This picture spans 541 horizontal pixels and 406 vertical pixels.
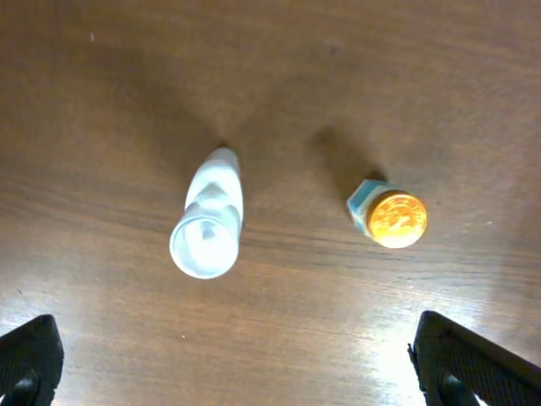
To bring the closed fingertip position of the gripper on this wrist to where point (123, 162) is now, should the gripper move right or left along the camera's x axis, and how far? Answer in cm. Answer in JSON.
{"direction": "left", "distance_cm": 11.0}

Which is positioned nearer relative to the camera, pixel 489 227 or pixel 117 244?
pixel 117 244

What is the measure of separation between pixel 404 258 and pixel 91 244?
267 mm

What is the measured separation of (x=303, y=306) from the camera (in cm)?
32.6

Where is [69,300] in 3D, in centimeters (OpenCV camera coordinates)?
(-17.7, 8.6, 30.7)

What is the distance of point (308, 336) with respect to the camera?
33.2cm

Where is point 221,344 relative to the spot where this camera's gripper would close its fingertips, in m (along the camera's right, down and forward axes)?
(-0.036, 0.094, 0.233)

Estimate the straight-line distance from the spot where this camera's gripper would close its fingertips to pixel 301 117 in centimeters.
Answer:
22.3

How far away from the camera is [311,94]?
288 mm

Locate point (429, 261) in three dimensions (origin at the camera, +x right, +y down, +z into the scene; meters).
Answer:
(0.136, 0.050, 0.326)

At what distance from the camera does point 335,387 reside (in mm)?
346

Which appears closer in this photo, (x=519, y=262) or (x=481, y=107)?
(x=481, y=107)

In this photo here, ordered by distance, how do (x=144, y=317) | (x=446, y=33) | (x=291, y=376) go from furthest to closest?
(x=291, y=376) > (x=144, y=317) > (x=446, y=33)

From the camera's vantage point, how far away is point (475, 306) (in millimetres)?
339

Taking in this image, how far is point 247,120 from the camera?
28.8 cm

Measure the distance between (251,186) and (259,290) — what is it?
3.62 inches

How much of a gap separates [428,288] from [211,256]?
24.1 centimetres

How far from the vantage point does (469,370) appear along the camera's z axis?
7.8cm

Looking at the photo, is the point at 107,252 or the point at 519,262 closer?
the point at 107,252

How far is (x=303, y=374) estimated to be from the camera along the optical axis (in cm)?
34.1

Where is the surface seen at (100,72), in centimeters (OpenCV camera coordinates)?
(-13.1, -10.0, 27.1)

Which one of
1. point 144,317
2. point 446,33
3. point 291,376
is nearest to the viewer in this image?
point 446,33

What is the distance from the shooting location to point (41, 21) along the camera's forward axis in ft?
0.852

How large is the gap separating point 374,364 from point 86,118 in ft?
1.083

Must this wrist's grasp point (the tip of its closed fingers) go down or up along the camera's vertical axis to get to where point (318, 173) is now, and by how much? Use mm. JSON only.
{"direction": "up", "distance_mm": 58}

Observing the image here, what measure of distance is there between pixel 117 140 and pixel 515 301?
1.214 feet

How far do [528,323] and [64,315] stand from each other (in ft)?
1.364
